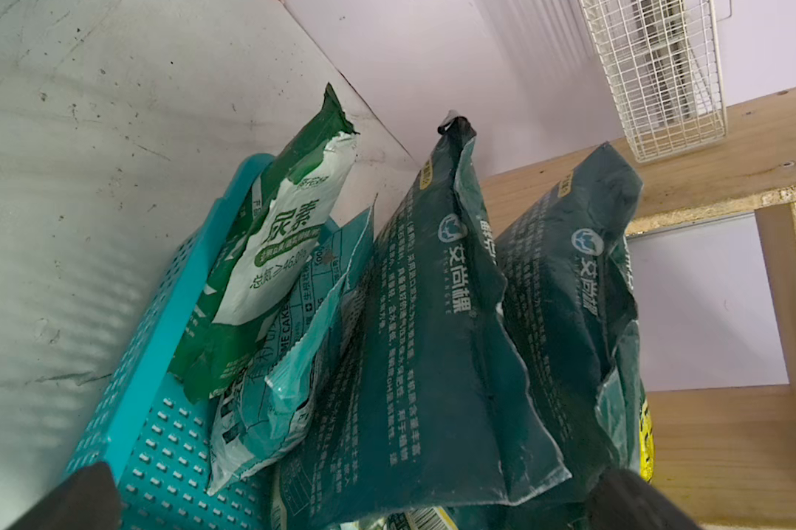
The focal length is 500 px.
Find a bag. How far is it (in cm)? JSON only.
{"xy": [282, 215], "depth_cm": 27.6}
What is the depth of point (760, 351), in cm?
75.8
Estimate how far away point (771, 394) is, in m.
0.66
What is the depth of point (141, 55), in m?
0.41
